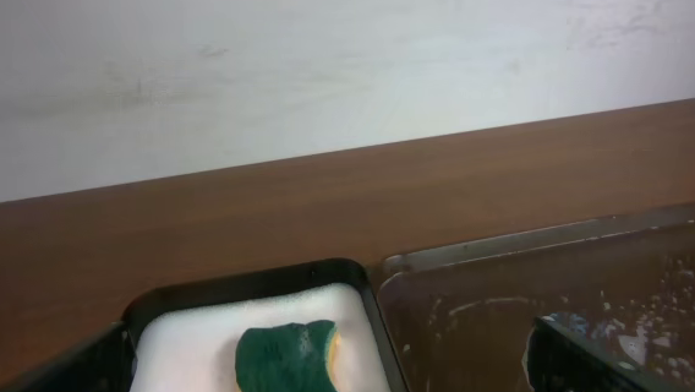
If I'm looking through this camera, how far away is point 33,333? (Unit: millimetres)
=> 325 mm.
Point 91,297 — depth? (Unit: millimetres)
=> 361 mm.
How far is point 98,250 from me, looking through this camera? (Unit: millimetres)
=> 429 mm.
Less than 1200 mm between the lens and point 527,150?
=> Yes.
Distance from point 291,175 to point 91,297? (Unit: millimetres)
=> 288 mm.
What's the depth of point 291,175 in this frame? (Unit: millimetres)
=> 565 mm.
